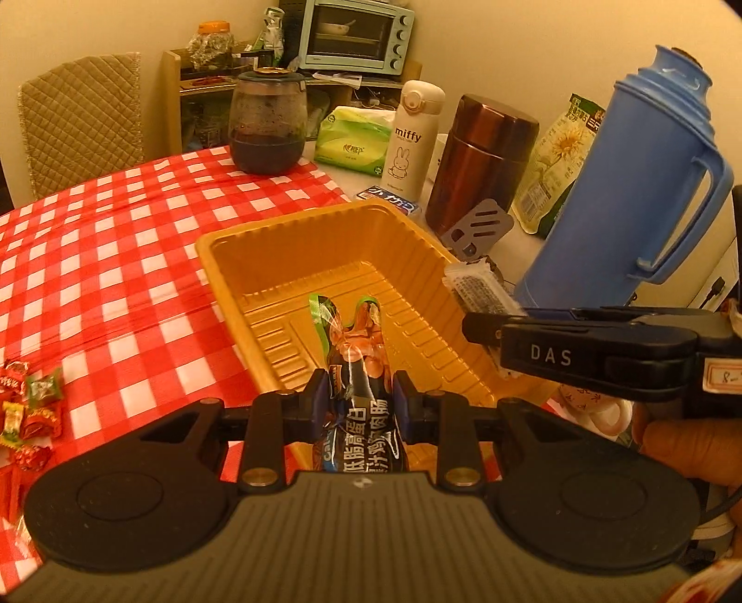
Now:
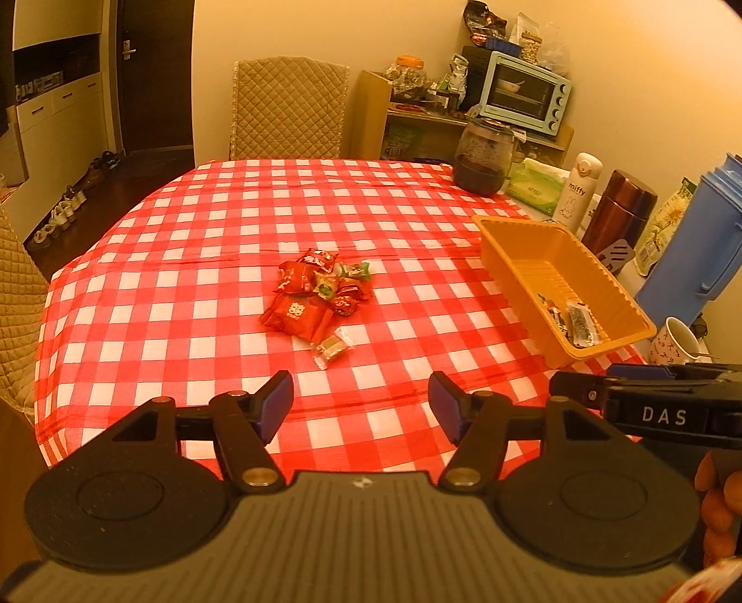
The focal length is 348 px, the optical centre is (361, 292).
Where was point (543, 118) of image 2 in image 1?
[382, 58]
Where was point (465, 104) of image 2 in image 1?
[284, 60]
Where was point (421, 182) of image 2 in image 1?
[184, 181]
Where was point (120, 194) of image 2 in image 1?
out of view
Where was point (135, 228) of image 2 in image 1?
out of view
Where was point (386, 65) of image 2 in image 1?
[188, 38]
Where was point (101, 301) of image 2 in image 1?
out of view
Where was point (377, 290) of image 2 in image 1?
[74, 412]
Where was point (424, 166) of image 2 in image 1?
[200, 153]
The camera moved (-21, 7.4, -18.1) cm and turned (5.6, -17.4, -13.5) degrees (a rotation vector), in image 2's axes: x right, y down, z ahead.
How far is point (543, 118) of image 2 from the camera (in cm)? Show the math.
In image 1: (382, 58)
Lens distortion: too large to triangulate
Depth ≈ 126.6 cm
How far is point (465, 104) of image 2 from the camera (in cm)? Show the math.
In image 1: (284, 60)
Lens distortion: too large to triangulate
Depth ≈ 129.4 cm
